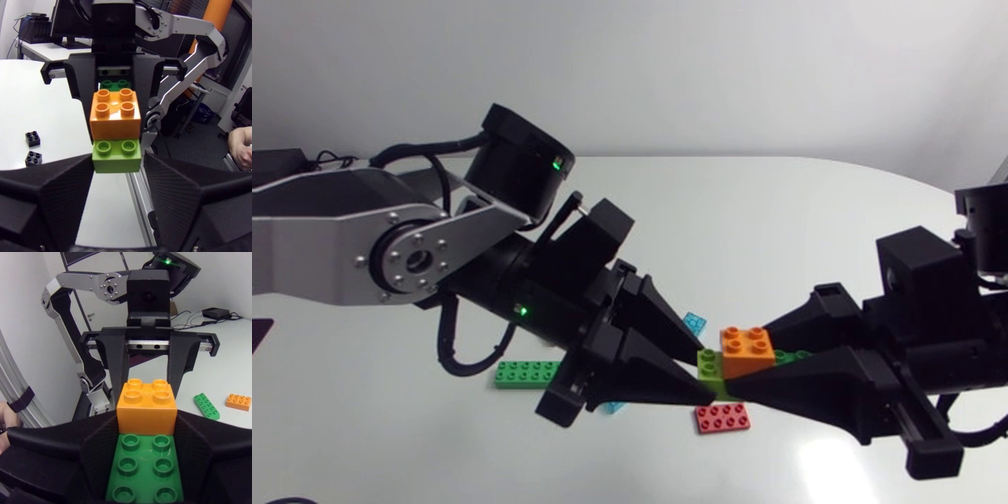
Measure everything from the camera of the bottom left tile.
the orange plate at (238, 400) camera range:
317 millimetres
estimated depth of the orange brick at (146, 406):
83 millimetres
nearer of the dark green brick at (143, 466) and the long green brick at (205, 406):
the dark green brick
